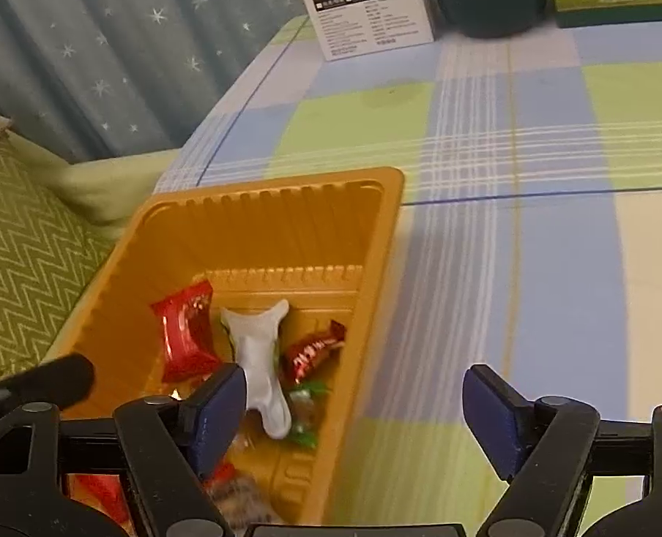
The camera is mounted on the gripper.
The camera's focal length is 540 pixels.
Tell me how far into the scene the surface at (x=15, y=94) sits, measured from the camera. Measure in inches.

43.6 inches

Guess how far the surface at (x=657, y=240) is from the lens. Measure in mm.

309 millimeters

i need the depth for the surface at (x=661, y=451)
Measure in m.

0.070 meters

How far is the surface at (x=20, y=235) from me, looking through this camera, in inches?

37.9 inches

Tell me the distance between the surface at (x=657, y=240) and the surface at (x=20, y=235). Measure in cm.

105.5 centimeters

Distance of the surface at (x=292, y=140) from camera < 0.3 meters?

Nope

